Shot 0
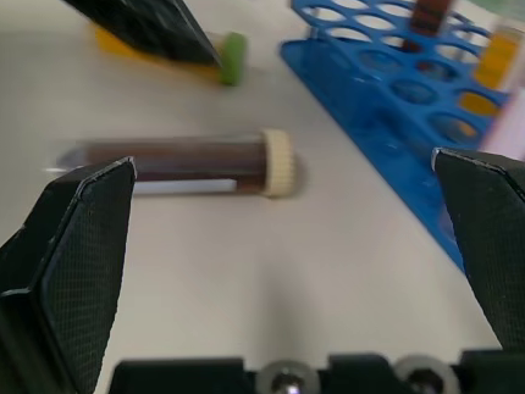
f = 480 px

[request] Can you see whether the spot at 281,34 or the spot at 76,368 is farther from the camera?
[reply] the spot at 281,34
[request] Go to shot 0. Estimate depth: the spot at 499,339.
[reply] ~8.3 centimetres
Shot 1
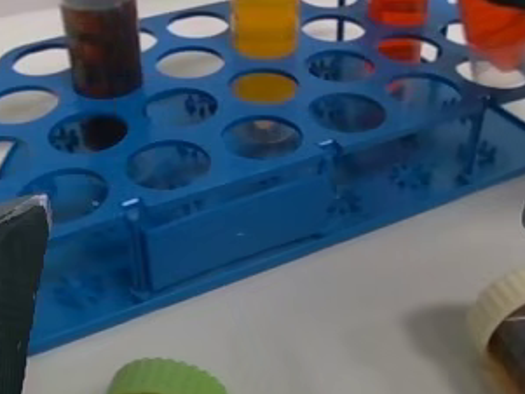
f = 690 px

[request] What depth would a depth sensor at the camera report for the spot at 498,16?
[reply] ~25.2 centimetres
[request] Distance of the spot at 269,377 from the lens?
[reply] ~20.9 centimetres
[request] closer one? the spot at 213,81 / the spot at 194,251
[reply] the spot at 194,251
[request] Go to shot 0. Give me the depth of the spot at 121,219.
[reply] ~9.4 centimetres
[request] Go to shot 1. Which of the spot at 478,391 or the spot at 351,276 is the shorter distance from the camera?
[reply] the spot at 478,391
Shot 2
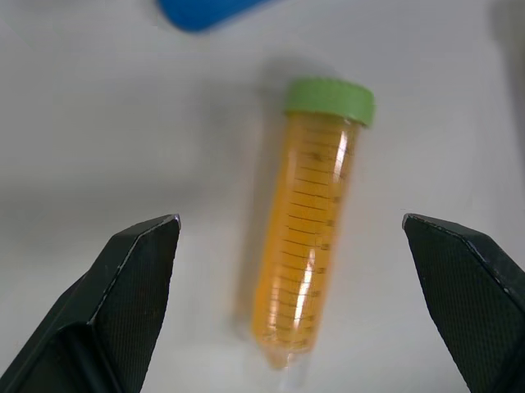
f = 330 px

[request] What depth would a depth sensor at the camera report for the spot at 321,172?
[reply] ~12.2 centimetres
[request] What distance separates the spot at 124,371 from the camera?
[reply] ~6.4 centimetres
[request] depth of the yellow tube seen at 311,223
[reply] ~12.5 centimetres
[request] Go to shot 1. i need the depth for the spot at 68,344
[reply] ~21.9 centimetres
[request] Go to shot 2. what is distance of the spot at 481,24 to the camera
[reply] ~14.0 centimetres
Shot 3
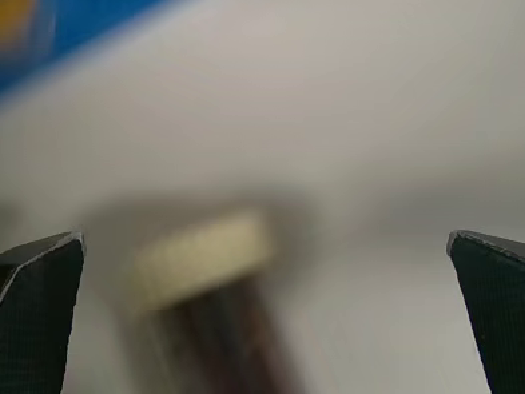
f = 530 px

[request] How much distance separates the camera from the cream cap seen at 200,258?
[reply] ~12.1 centimetres
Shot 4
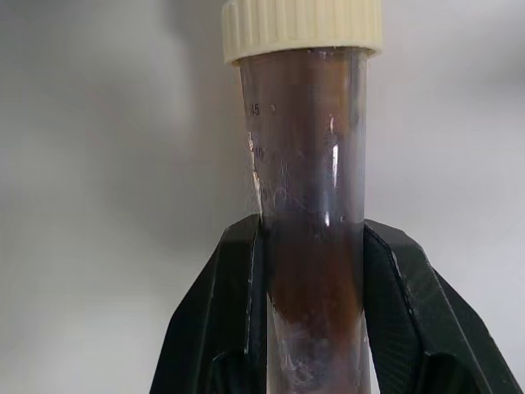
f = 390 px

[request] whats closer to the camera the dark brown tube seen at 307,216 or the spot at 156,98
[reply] the dark brown tube seen at 307,216
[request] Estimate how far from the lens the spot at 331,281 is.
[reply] ~8.3 centimetres
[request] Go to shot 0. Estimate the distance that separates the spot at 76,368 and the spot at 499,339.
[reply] ~6.7 centimetres
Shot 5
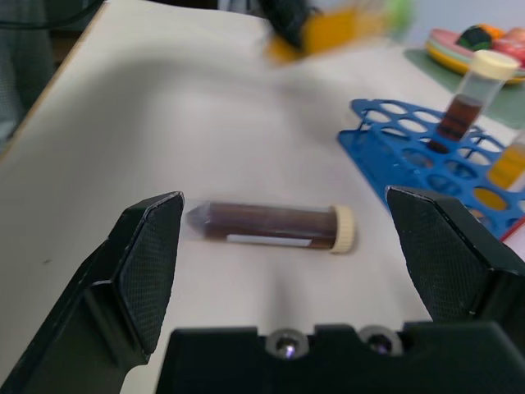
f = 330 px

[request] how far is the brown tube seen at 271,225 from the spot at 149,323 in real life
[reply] ~13.9 centimetres
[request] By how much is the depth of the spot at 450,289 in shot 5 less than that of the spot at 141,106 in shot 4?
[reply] 3.8 centimetres
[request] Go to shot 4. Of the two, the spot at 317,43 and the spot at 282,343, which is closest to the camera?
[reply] the spot at 317,43
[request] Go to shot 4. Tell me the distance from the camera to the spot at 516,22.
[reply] ~10.1 centimetres
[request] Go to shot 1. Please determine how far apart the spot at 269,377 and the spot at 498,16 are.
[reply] ~15.2 centimetres
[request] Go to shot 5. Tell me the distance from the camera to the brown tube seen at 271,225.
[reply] ~20.7 centimetres
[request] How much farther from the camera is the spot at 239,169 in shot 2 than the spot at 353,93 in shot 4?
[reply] 6.6 centimetres
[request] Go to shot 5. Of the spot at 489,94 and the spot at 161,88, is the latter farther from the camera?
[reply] yes
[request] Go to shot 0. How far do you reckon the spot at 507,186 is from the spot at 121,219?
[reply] ~6.9 centimetres
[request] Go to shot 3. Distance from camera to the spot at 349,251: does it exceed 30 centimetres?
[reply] no
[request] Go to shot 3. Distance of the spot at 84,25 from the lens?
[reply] ~14.4 centimetres
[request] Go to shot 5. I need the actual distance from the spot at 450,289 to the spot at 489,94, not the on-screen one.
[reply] ~27.4 centimetres
